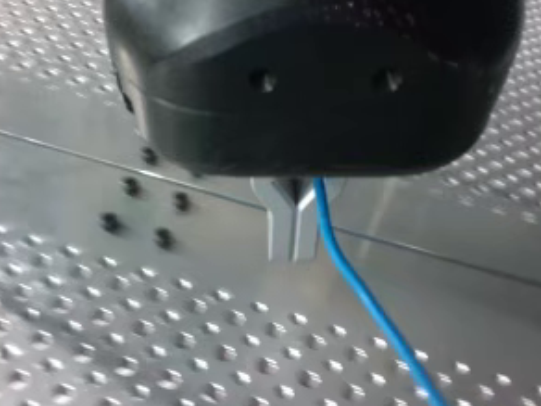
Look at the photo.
Q: What's the range from the camera to the spot at pixel (430, 286) in m? Round it.
A: ~0.31 m.
Q: From this vantage point, how far off is the spot at pixel (28, 84) in m? Round it.
A: ~0.37 m.
Q: For the spot at pixel (249, 245) and the spot at pixel (6, 342), whose distance to the camera is larger?
A: The spot at pixel (249, 245).
Q: Judging by depth only, is the spot at pixel (473, 203) nearer to the viewer than the spot at pixel (158, 308)?
A: No.
Q: need distance the spot at pixel (430, 286) to the spot at pixel (6, 342)
Give it in m. Round it.
A: ~0.21 m.
Q: Estimate depth: the spot at pixel (58, 304). Give it in m. Round it.
A: ~0.26 m.
